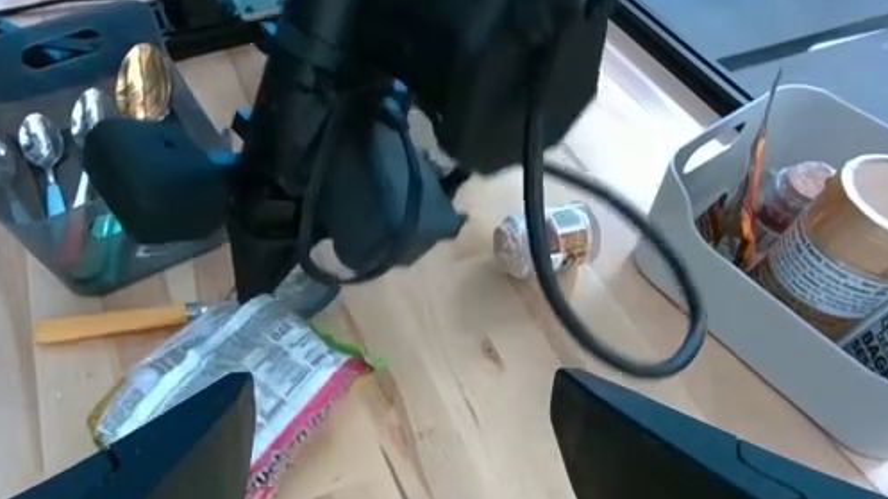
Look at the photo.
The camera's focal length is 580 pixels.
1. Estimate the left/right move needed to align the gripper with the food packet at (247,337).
Seen from the wrist camera, the food packet at (247,337) is offset from the fingertips by 70 mm to the left.
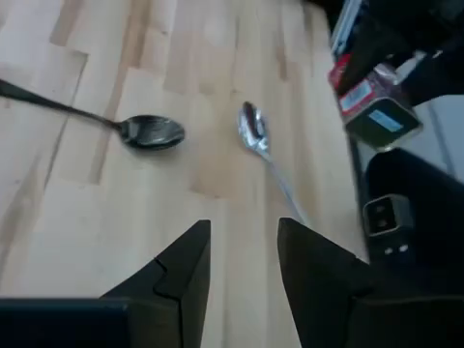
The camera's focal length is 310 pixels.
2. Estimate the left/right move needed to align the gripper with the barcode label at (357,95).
Seen from the wrist camera, the barcode label at (357,95) is offset from the fingertips by 121 mm to the right.
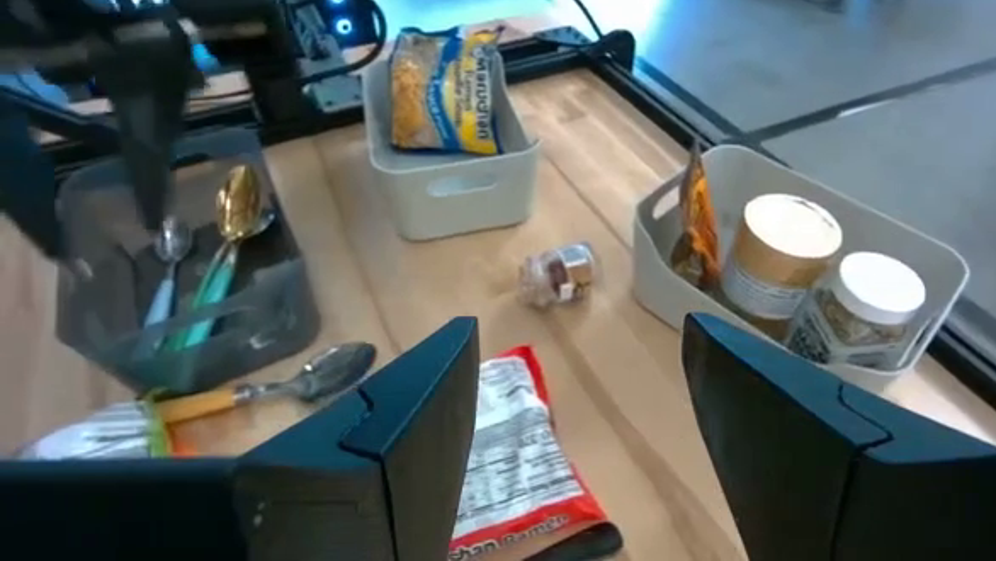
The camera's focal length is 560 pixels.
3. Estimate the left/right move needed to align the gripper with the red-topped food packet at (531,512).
Seen from the wrist camera, the red-topped food packet at (531,512) is offset from the fingertips by 16 mm to the left.
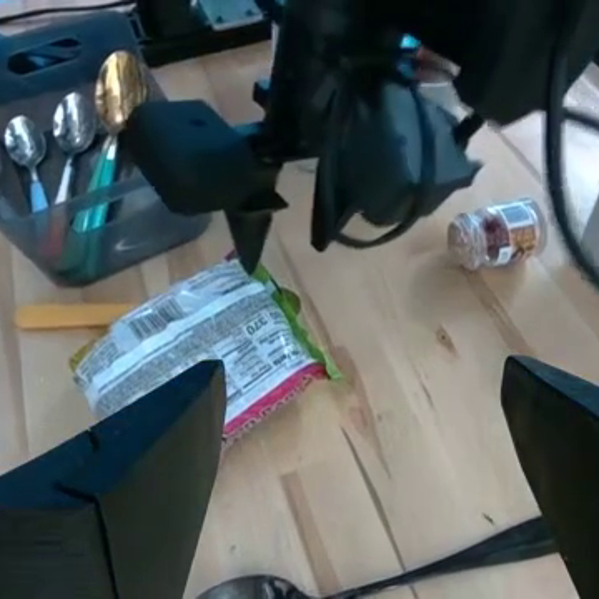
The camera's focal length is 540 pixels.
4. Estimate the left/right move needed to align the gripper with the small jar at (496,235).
Seen from the wrist camera, the small jar at (496,235) is offset from the fingertips by 100 mm to the right.
